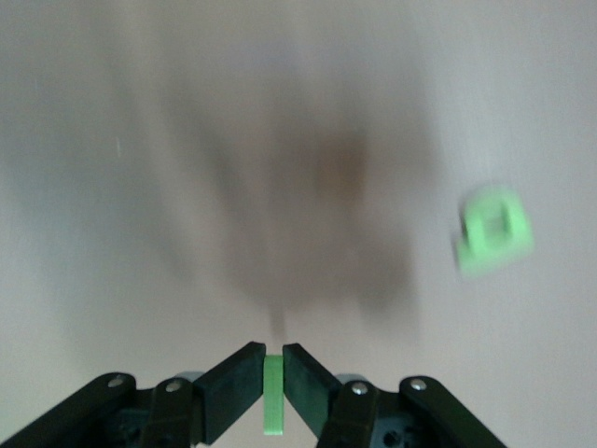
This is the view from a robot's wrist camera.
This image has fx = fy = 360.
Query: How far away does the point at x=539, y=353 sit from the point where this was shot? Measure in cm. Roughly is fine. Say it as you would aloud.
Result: Eighteen centimetres.
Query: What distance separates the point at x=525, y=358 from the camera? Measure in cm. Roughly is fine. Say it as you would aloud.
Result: Eighteen centimetres.
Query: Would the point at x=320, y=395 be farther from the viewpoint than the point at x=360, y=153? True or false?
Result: False.
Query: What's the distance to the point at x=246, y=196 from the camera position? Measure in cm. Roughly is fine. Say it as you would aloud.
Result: Nineteen centimetres.
